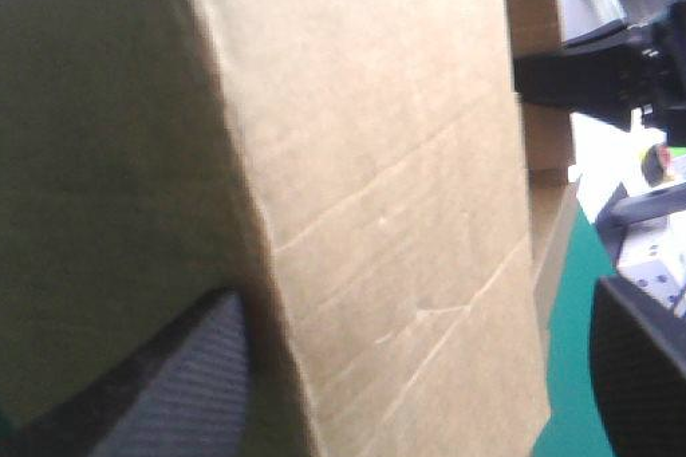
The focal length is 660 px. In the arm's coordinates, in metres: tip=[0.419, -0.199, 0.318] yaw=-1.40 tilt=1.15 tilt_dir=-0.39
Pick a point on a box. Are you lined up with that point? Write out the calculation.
Box: pixel (253, 95)
Going straight down, the gripper lands at: (331, 352)
Error right in the image: about -0.039 m
Error up in the image: about 0.033 m
Image right, in the arm's axes = (cos(yaw), sin(yaw)) = (cos(-1.40), sin(-1.40)) = (0.170, -0.985)
Image up, in the arm's axes = (-sin(yaw), cos(yaw)) = (0.985, 0.170)
Move = error right * image right + error up * image up = -0.039 * (0.170, -0.985) + 0.033 * (0.985, 0.170) = (0.026, 0.044) m
Goal = tip + move = (0.419, -0.199) + (0.026, 0.044) = (0.445, -0.155) m
Length of the move = sqrt(0.026^2 + 0.044^2) = 0.051 m
Lined up (within 0.02 m)? 0.051 >= 0.02, so no
